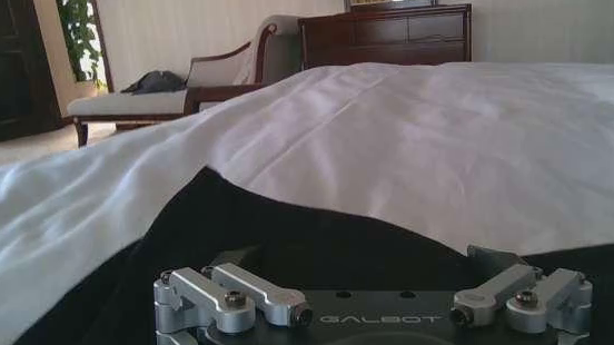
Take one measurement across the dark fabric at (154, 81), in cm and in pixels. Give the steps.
Real size ≈ 41.4 cm
Endpoints: (133, 83), (183, 79)
Apparent size = √((183 − 133)² + (83 − 79)²) = 50 px
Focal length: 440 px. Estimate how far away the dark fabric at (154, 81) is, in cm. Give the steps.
Distance from the camera = focal length × real size / apparent size = 440 × 41.4 / 50 = 364.3 cm
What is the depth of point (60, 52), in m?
4.415
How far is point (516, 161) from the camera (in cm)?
39.9
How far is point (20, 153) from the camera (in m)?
3.418
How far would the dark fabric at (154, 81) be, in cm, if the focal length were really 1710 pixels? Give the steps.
Distance from the camera = focal length × real size / apparent size = 1710 × 41.4 / 50 = 1415.9 cm
